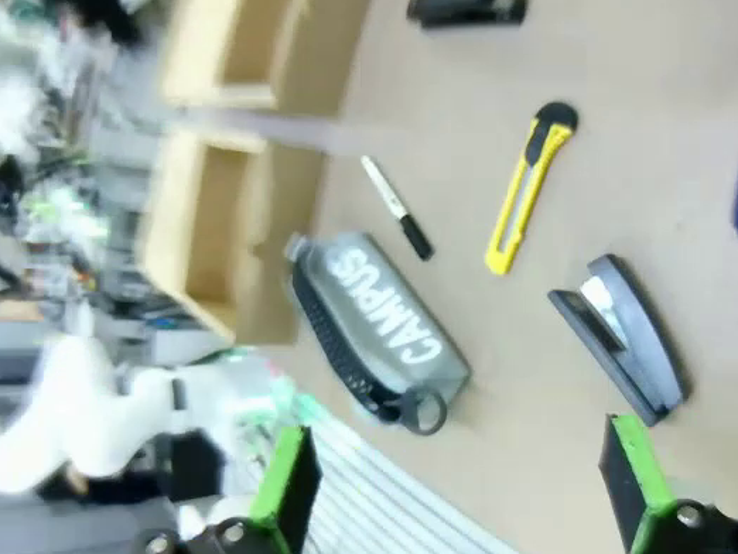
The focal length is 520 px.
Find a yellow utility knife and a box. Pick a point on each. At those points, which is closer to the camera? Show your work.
Yellow utility knife: at (556, 122), depth ≈ 37.8 cm
Box: at (232, 198), depth ≈ 69.9 cm
Compare the depths: 37.8 < 69.9
Closer to the camera: yellow utility knife
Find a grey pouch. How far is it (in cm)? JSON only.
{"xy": [389, 351], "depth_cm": 44.0}
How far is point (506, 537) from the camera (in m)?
0.41
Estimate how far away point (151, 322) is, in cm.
227.0
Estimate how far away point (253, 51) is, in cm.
64.2
